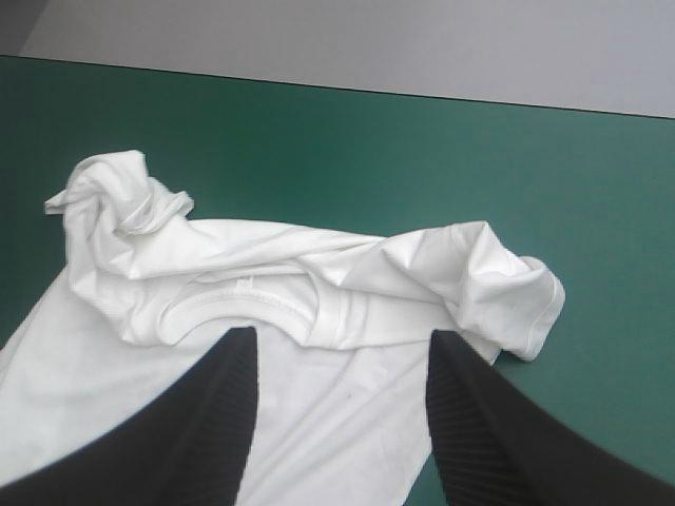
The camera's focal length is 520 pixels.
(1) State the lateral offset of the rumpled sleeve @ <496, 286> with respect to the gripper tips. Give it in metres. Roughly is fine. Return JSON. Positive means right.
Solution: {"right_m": 0.11}
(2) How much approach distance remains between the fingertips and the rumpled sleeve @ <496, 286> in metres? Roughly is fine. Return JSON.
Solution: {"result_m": 0.22}
